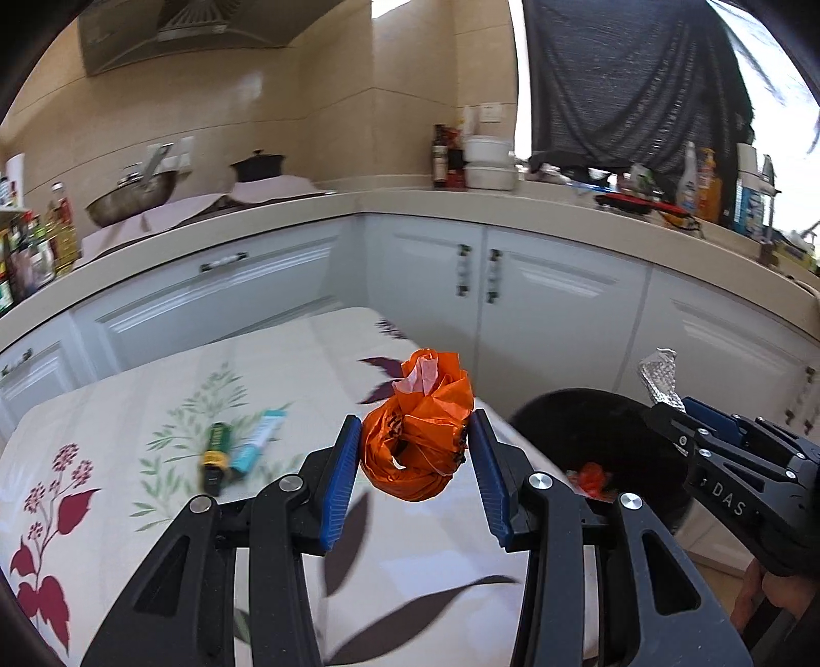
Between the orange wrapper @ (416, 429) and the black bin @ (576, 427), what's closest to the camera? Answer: The orange wrapper.
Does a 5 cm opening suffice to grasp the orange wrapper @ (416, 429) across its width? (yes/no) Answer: Yes.
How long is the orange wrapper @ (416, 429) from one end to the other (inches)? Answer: 2.3 in.
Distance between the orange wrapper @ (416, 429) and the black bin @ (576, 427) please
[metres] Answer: 0.418 m.
